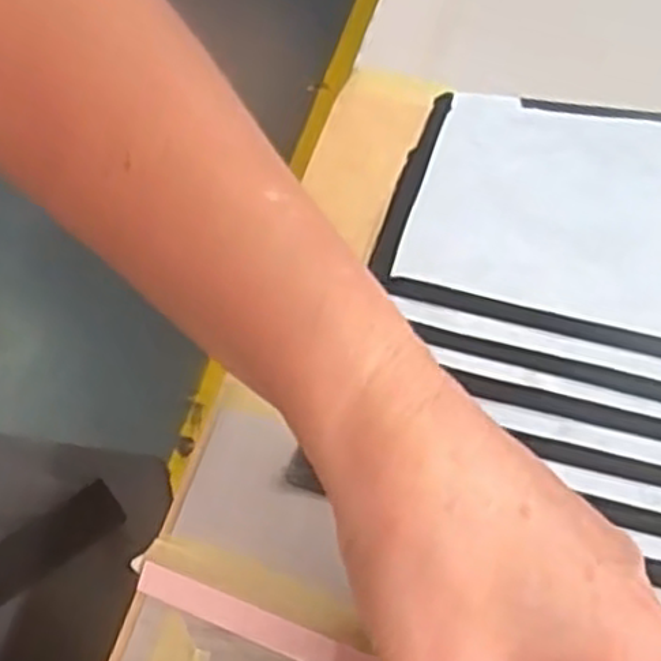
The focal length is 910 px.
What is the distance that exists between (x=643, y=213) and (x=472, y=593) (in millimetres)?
234

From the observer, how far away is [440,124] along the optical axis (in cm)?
41.8

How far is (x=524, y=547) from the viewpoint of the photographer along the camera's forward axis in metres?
0.202

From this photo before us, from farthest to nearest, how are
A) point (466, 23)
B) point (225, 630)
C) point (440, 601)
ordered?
point (466, 23) → point (225, 630) → point (440, 601)

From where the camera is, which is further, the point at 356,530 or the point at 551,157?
the point at 551,157

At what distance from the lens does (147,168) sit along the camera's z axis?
23.0cm

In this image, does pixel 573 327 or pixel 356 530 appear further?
pixel 573 327

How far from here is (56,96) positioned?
0.242 metres

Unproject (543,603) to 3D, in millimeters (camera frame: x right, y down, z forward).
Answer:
(48, 62, 202)

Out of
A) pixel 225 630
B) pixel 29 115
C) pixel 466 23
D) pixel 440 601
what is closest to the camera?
pixel 440 601

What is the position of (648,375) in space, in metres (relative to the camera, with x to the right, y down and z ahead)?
(0.119, 0.017, 0.336)

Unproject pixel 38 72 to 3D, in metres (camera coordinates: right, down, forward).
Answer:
(-0.075, -0.066, 0.242)

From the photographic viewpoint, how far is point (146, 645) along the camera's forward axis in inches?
11.22

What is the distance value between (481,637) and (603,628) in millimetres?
29

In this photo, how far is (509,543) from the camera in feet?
0.657

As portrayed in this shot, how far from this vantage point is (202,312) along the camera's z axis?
238 millimetres

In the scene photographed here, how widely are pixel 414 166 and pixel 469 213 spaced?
0.122ft

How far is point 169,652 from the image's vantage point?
0.930 feet

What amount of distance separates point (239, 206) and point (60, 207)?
75mm

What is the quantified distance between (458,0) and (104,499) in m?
0.637

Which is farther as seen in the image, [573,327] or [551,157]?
[551,157]

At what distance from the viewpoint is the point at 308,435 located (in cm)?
21.0

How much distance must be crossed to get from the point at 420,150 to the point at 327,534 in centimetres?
18.9
